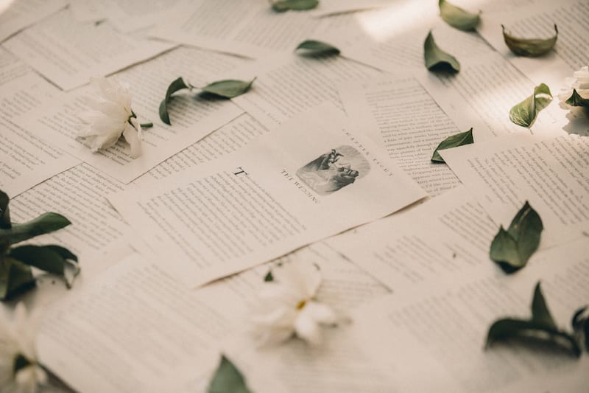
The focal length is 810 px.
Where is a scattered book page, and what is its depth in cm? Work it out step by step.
Position in the image: (268, 198)
Endpoints: (138, 234), (392, 163)
Apparent size = √((392 − 138)² + (234 − 163)²) = 264 px
Actual size ≈ 18.7 cm
Depth = focal length × actual size ÷ apparent size = 810 × 18.7 ÷ 264 = 57.4 cm
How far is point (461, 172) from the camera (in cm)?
58.5
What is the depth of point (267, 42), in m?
0.71
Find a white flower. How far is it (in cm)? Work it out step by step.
Position in the image: (291, 305)
Endpoints: (277, 342), (308, 262)
Apparent size = √((308 − 277)² + (342 − 262)²) = 86 px
Actual size ≈ 5.2 cm
Depth = focal length × actual size ÷ apparent size = 810 × 5.2 ÷ 86 = 49.0 cm
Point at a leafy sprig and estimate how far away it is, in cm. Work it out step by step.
Position in the image: (209, 89)
Endpoints: (160, 104), (255, 80)
Apparent size = √((255 − 160)² + (104 − 80)²) = 98 px
Actual size ≈ 7.9 cm
Depth = focal length × actual size ÷ apparent size = 810 × 7.9 ÷ 98 = 65.3 cm
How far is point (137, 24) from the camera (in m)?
0.73
